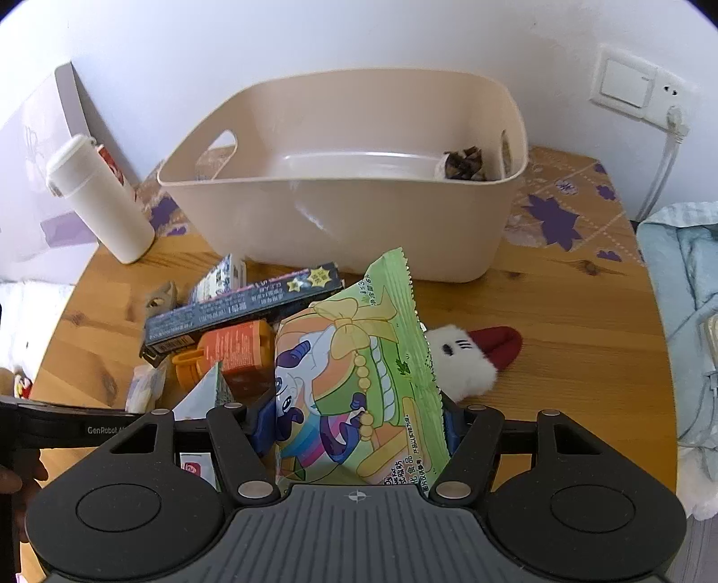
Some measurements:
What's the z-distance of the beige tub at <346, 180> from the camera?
7.4 in
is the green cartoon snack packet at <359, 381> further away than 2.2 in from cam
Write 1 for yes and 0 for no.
1
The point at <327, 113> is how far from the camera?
12.8 in
